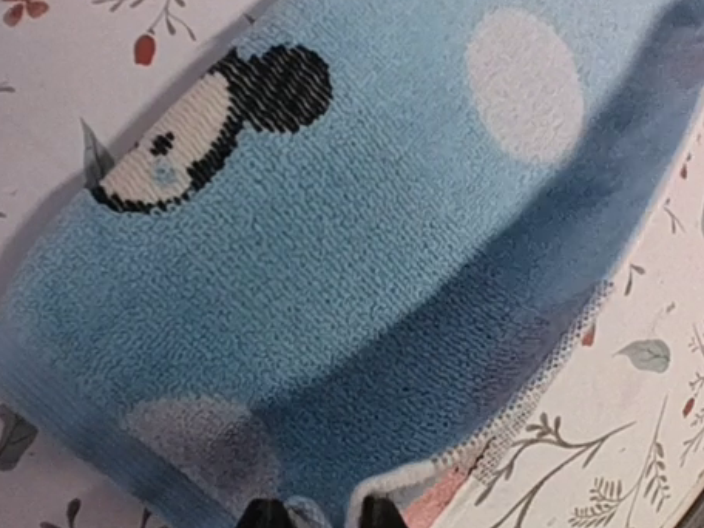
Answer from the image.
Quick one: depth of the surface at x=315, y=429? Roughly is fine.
12 cm
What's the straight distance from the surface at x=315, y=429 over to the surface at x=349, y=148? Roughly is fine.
6 cm
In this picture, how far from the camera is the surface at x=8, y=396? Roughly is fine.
10 cm
